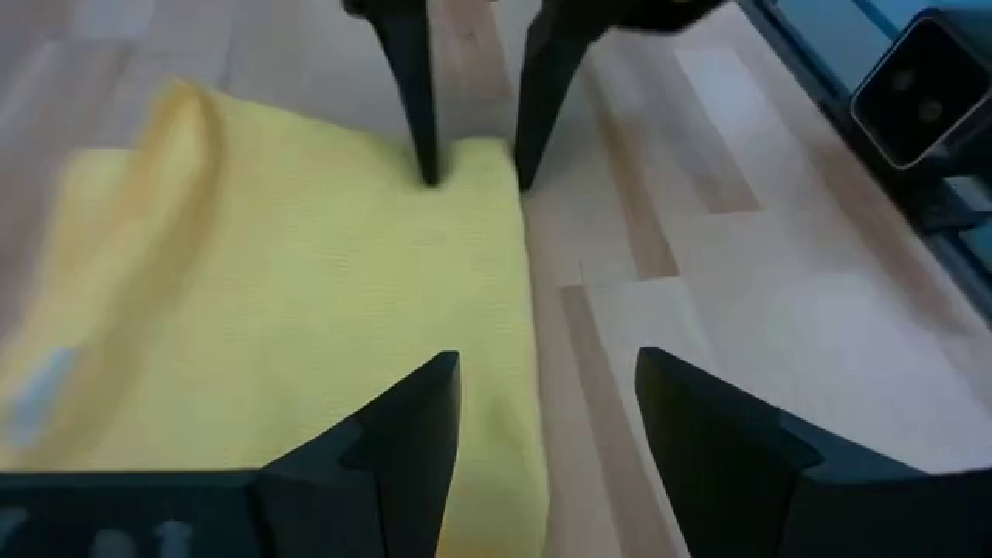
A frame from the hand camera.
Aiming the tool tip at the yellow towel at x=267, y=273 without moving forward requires 8.6 cm left and 0.3 cm up.
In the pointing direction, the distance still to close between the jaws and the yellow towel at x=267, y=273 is 5.8 cm.
